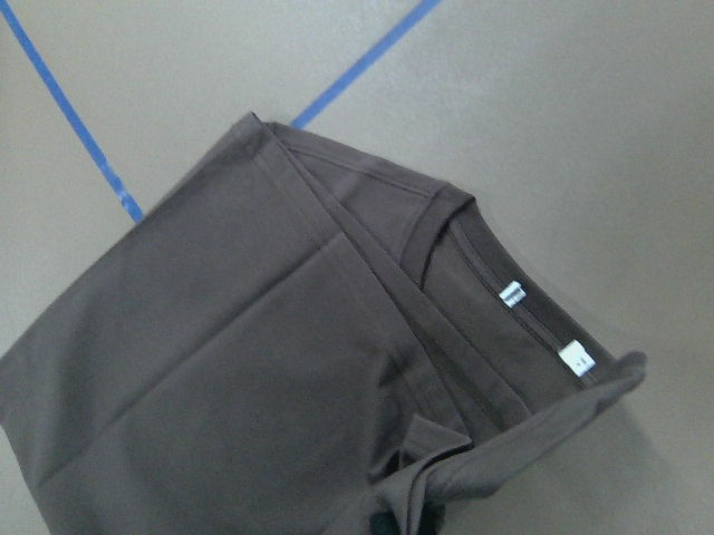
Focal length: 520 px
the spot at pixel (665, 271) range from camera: 29.3 centimeters.
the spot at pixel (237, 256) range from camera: 36.3 centimeters.
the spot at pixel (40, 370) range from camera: 39.3 centimeters.
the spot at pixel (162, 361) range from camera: 36.5 centimeters.
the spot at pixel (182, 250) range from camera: 38.1 centimeters.
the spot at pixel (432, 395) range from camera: 30.7 centimeters.
